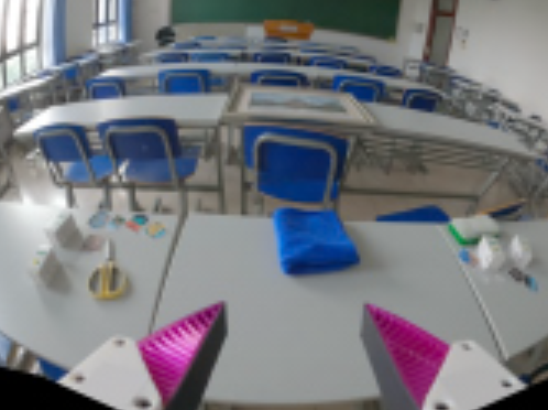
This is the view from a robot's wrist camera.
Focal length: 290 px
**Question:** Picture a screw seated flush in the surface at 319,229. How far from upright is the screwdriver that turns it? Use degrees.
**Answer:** 6

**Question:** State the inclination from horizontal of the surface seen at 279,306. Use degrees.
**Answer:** 0

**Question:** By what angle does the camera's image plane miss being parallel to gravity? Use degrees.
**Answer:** 37

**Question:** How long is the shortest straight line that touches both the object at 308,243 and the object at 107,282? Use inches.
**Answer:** 11.1

